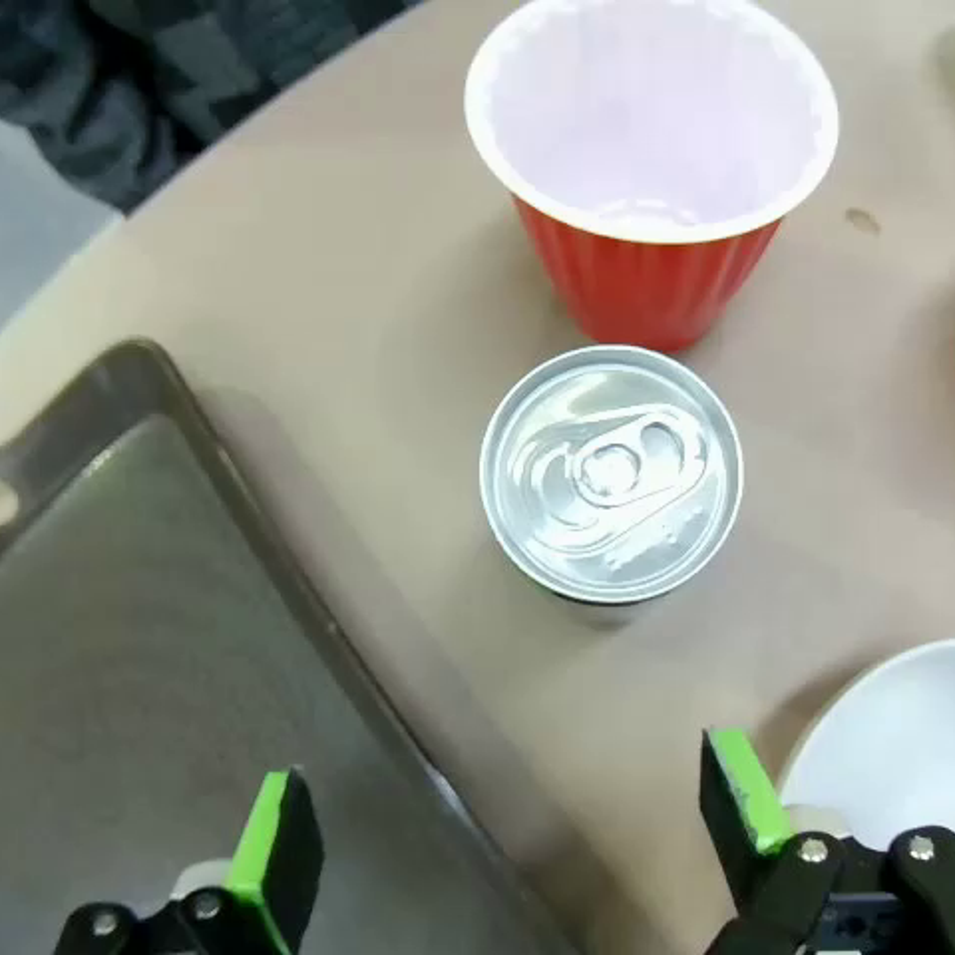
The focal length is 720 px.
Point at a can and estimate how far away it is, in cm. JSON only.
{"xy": [611, 452], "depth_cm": 13.3}
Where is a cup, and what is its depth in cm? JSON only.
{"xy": [655, 130], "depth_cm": 21.4}
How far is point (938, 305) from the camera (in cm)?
23.9
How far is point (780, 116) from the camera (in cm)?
16.7
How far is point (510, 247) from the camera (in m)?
0.27
